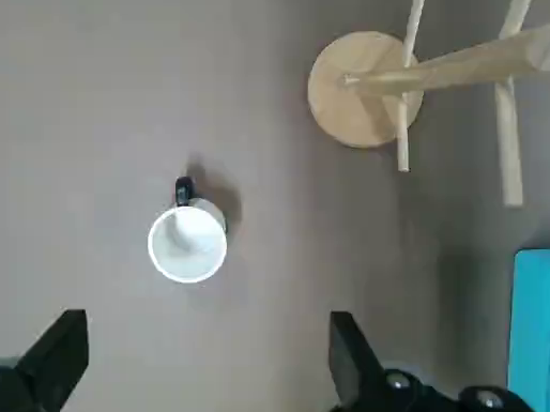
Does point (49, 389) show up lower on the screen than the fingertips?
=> Yes
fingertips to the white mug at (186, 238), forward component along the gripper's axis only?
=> Roughly 42.1 cm
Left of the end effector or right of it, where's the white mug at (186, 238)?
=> Left
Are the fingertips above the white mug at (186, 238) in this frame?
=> No
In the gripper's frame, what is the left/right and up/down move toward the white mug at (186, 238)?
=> 6.4 cm to the left; 8.1 cm down
